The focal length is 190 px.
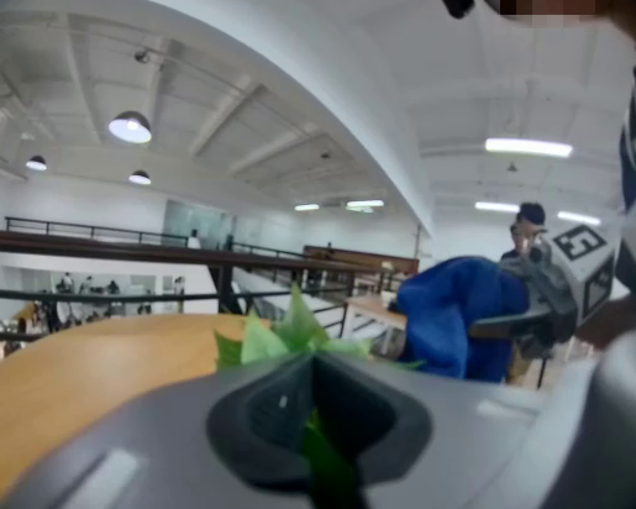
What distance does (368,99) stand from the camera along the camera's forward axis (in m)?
1.632

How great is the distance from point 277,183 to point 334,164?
7.457 feet

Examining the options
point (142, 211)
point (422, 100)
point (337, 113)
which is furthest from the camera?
point (142, 211)

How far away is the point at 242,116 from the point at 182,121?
1.535 m

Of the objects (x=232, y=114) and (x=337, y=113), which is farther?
(x=232, y=114)

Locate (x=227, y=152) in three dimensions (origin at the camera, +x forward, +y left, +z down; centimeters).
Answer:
(464.3, 255.7, -294.9)

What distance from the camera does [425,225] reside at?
402.6cm

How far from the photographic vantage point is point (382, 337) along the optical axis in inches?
90.59

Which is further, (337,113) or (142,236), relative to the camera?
(142,236)

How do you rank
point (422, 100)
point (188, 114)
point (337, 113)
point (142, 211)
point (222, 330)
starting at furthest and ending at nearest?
point (142, 211) → point (188, 114) → point (422, 100) → point (337, 113) → point (222, 330)

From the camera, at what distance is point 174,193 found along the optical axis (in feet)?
14.712

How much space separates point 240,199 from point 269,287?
11.838 feet

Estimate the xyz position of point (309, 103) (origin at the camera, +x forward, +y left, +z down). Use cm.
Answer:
(114.2, 5.4, -110.1)

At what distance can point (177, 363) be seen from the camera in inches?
14.22

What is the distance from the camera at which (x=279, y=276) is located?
4.766 m

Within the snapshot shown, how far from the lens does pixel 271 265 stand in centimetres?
106.6

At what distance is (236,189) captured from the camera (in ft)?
19.522

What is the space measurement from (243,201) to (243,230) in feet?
3.340

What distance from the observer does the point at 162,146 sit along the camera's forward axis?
3.884 metres

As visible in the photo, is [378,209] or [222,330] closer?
[222,330]

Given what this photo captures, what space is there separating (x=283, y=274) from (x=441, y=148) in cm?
465.6

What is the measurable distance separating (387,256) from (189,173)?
649.3 centimetres

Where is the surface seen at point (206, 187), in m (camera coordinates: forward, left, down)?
(5.195, 3.510, -2.169)
